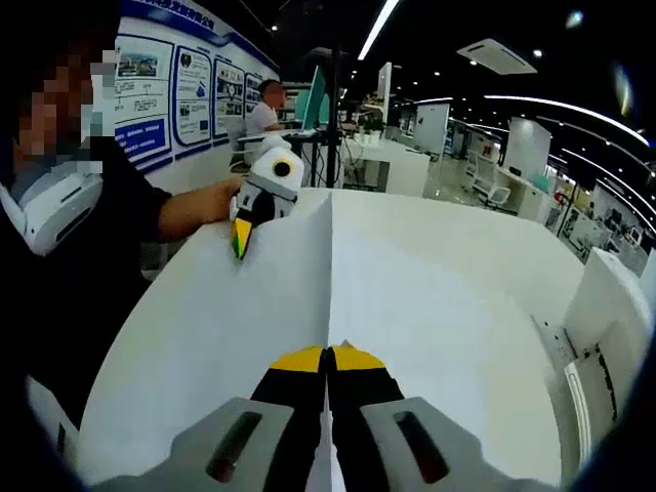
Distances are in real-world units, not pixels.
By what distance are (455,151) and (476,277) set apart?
5.92 m

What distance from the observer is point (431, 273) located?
0.29 m

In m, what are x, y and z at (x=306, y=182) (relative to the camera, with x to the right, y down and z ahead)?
(-0.190, -0.615, 1.943)

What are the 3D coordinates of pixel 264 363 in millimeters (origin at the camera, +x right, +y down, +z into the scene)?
(-57, 105, 172)

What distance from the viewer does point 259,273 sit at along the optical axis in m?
0.28

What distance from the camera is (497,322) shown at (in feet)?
0.68

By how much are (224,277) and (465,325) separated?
0.32 metres

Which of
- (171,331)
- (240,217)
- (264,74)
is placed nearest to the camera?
(171,331)

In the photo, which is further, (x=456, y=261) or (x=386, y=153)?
(x=386, y=153)

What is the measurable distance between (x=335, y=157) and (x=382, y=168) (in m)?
1.30

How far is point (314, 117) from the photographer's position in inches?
28.85

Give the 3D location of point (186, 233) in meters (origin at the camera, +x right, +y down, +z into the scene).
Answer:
(-0.303, -0.034, 0.391)

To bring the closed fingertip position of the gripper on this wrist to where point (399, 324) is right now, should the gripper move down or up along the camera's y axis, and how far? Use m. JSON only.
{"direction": "down", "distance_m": 0.028}

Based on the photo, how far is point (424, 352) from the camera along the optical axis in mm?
186

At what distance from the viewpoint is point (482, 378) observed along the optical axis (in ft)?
0.49

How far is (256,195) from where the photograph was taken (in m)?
0.29

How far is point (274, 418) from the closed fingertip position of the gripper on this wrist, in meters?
0.08

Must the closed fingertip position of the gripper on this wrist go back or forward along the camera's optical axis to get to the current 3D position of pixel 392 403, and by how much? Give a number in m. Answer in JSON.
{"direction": "back", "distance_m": 0.071}

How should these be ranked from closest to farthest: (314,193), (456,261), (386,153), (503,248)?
(456,261) → (503,248) → (314,193) → (386,153)

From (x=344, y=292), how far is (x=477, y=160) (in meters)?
3.48

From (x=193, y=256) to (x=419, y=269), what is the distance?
351 mm

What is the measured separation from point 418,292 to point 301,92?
1594 millimetres

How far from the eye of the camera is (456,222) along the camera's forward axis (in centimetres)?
45.7

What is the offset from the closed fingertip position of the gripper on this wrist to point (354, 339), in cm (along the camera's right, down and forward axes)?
(1.5, 3.5, 7.3)

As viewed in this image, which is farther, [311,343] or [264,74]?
[264,74]

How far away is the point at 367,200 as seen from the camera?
523 mm

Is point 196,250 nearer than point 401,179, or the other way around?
point 196,250
